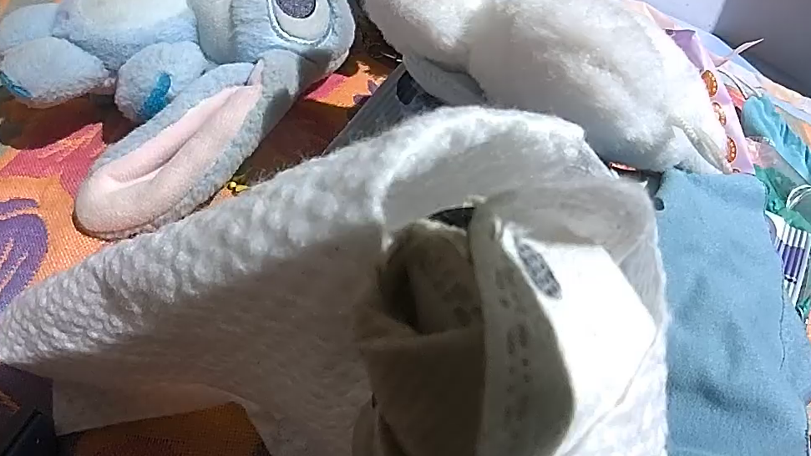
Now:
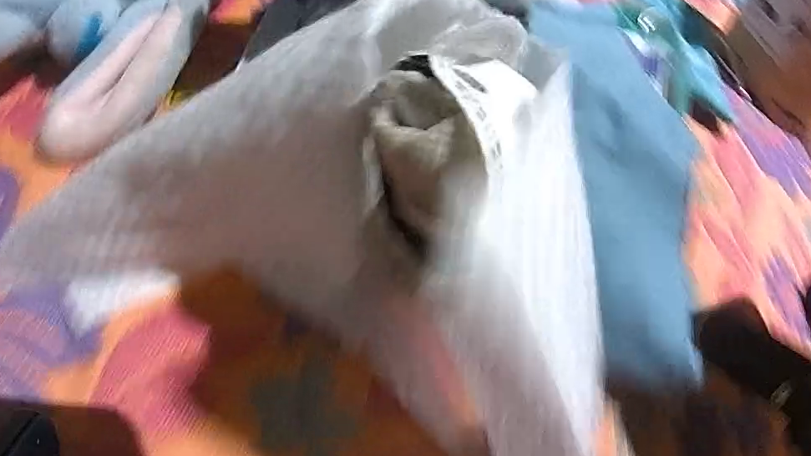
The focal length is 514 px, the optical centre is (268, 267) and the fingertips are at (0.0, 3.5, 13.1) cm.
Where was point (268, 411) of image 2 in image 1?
out of view
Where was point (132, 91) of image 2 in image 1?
[185, 172]
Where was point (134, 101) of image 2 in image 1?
[186, 184]
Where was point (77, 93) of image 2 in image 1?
[125, 160]
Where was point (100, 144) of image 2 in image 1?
[136, 224]
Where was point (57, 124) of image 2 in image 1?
[93, 191]
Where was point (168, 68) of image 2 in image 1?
[233, 152]
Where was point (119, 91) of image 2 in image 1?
[171, 169]
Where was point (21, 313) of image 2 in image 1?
[0, 392]
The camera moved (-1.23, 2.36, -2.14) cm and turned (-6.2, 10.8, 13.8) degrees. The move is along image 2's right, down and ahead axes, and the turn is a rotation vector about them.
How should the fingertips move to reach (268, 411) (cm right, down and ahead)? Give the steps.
Same point in image 1: out of view, so can't triangulate
Depth ~ 11.4 cm
Right of the camera = (x - centre x) * depth / focal length = (268 - 268) * 11.4 / 514 = 0.0 cm
Down from the camera = (y - centre y) * depth / focal length = (411 - 267) * 11.4 / 514 = 3.2 cm
From the fingertips = (right, down, depth) - fingertips = (0.0, 3.2, 11.4) - (0.0, 3.5, 13.1) = (0.0, -0.3, -1.7) cm
Is that point where the fingertips would close? yes
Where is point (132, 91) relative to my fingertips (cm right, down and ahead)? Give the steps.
Same point in image 1: (185, 172)
Lens distortion: too large to triangulate
Depth ~ 14.3 cm
Right of the camera ~ -4.1 cm
Down from the camera ~ -5.3 cm
From the fingertips = (right, down, depth) - fingertips = (-4.1, -5.3, 14.3) - (0.0, 3.5, 13.1) = (-4.1, -8.8, 1.2) cm
Is that point where the fingertips would close? no
